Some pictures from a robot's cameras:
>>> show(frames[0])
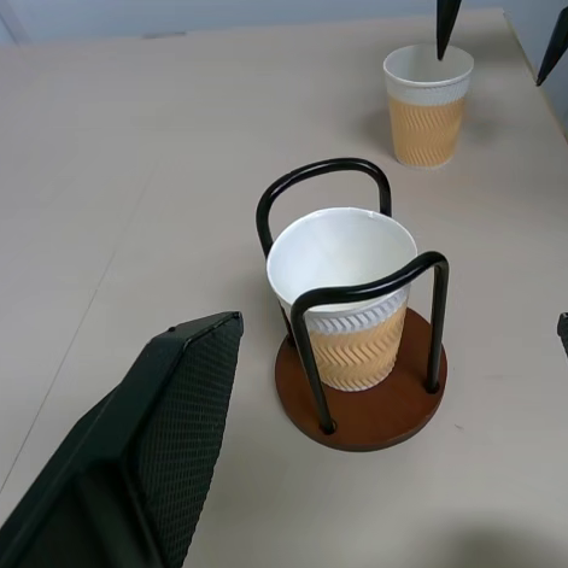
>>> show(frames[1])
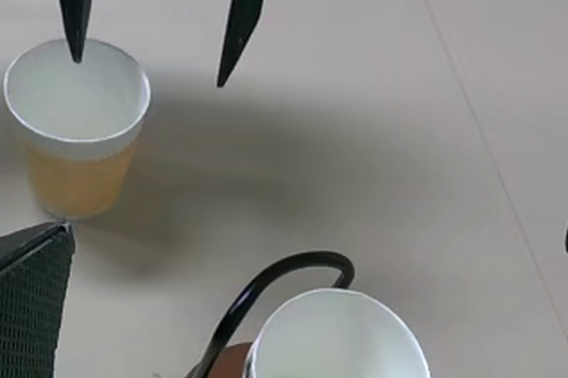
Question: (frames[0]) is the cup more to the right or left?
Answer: right

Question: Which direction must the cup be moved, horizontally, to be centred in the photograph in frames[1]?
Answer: right

